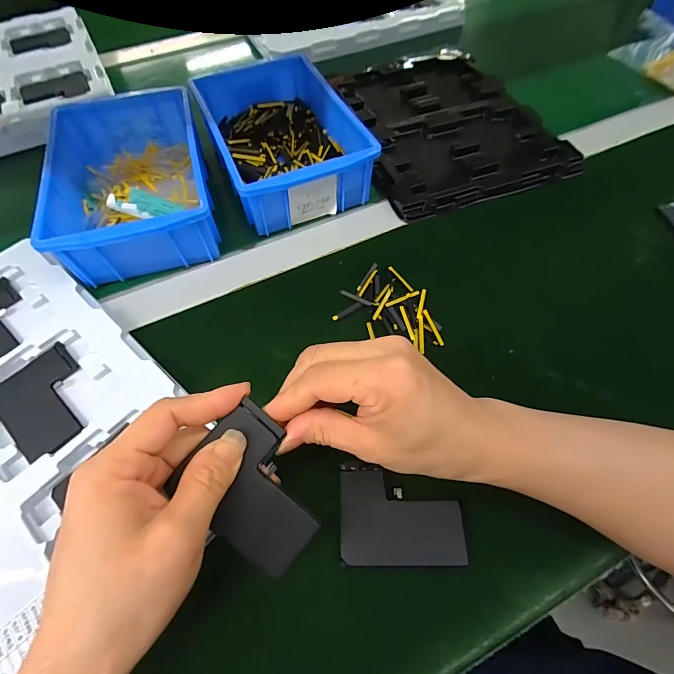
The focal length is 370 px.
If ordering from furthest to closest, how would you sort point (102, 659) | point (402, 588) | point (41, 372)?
point (41, 372) → point (402, 588) → point (102, 659)

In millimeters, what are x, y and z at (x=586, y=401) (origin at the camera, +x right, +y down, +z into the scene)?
(187, 48, 276)

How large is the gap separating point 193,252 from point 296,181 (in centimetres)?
11.2

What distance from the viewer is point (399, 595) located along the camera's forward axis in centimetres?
21.9

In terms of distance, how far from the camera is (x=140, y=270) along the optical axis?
1.108ft

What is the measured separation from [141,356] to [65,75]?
1.502 feet

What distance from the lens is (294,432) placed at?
0.647ft

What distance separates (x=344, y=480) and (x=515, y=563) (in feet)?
0.374

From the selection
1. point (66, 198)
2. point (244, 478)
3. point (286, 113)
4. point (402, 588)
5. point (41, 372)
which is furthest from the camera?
point (286, 113)

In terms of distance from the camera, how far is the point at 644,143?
42.2 cm

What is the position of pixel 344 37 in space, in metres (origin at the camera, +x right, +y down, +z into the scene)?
(0.011, -0.432, 0.533)

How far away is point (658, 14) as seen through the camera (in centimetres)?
60.8

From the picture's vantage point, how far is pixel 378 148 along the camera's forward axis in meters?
0.333

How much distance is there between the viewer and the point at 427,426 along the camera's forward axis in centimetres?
17.9

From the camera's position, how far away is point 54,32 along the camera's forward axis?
1.761 ft

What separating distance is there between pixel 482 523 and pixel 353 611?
0.094m

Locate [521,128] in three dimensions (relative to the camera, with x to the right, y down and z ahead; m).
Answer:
(0.223, -0.251, 0.445)

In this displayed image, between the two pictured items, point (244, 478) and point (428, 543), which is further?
point (428, 543)

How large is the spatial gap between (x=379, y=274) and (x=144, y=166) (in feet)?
0.915

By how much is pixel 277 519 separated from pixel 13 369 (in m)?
0.249

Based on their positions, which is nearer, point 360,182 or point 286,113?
point 360,182

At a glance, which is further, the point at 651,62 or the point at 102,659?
the point at 651,62

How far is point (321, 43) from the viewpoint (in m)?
0.524
